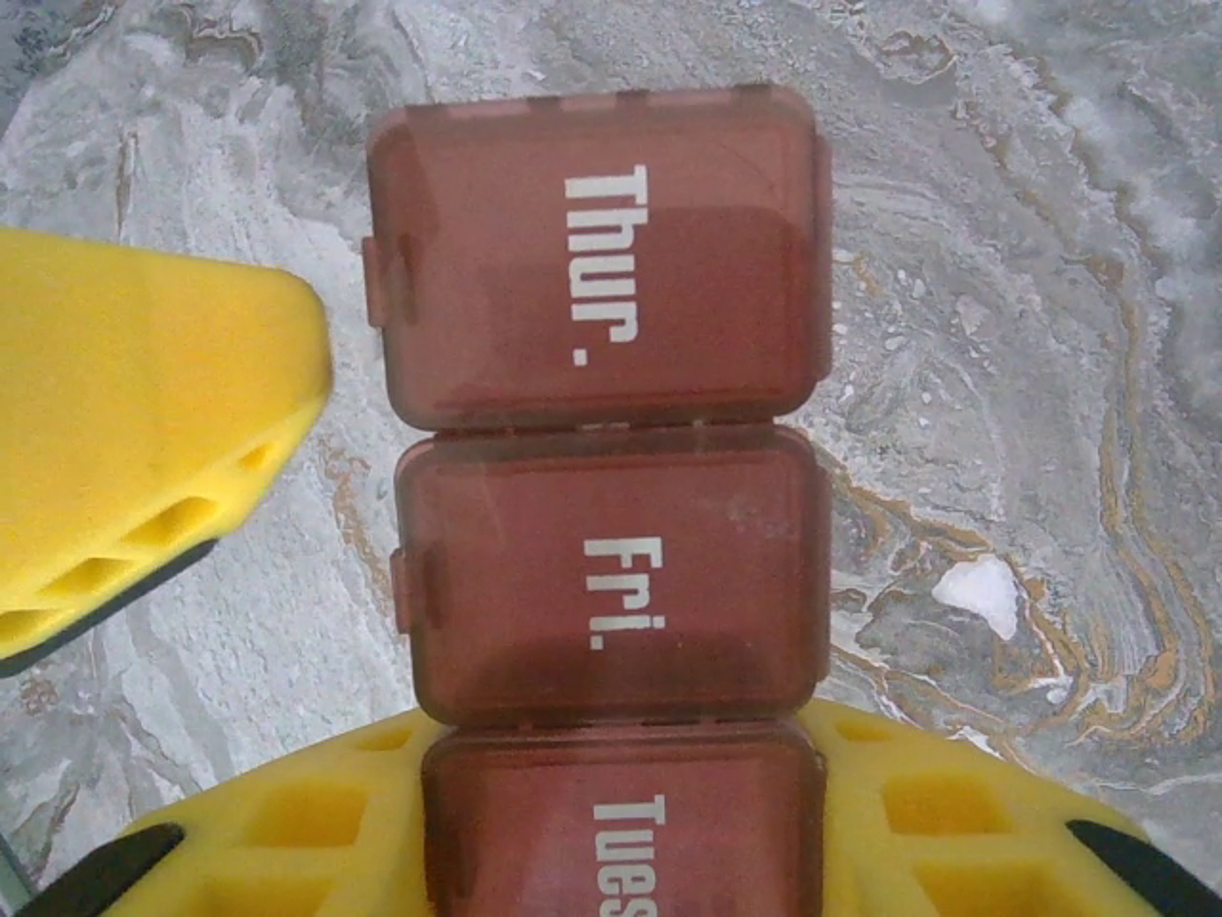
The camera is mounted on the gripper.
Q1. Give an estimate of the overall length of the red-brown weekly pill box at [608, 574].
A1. 4.0 centimeters

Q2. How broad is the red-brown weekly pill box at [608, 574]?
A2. 2.7 centimeters

